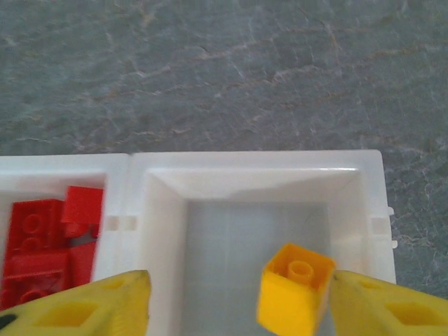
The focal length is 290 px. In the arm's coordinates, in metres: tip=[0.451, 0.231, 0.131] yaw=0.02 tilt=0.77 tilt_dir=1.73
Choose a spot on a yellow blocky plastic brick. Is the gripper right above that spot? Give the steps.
Yellow blocky plastic brick: pixel (297, 274)
Going straight down, the gripper lands at: (261, 275)
Gap right in the picture ~ 0.021 m
Gap up in the picture ~ 0.002 m
Picture right, in the arm's axes = (cos(yaw), sin(yaw)) = (cos(0.02), sin(0.02)) = (1.000, 0.020)
Picture up, in the arm's axes = (-sin(yaw), cos(yaw)) = (-0.020, 1.000)
Move = gap right * picture right + gap up * picture up = 0.021 * (1.000, 0.020) + 0.002 * (-0.020, 1.000) = (0.021, 0.002) m
Target = tip + move = (0.451, 0.231) + (0.021, 0.002) = (0.472, 0.233) m
Distance to move = sqrt(0.021**2 + 0.002**2) = 0.021 m
Lined up (within 0.02 m)? 0.021 >= 0.02, so no
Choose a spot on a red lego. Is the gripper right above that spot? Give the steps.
Red lego: pixel (35, 224)
Going straight down, the gripper lands at: (261, 275)
Gap right in the picture ~ -0.153 m
Gap up in the picture ~ 0.033 m
Picture right, in the arm's axes = (cos(yaw), sin(yaw)) = (cos(0.02), sin(0.02)) = (1.000, 0.020)
Picture up, in the arm's axes = (-sin(yaw), cos(yaw)) = (-0.020, 1.000)
Move = gap right * picture right + gap up * picture up = -0.153 * (1.000, 0.020) + 0.033 * (-0.020, 1.000) = (-0.154, 0.030) m
Target = tip + move = (0.451, 0.231) + (-0.154, 0.030) = (0.297, 0.261) m
Distance to move = sqrt((-0.154)**2 + 0.030**2) = 0.157 m
Lined up (within 0.02 m)? 0.157 >= 0.02, so no
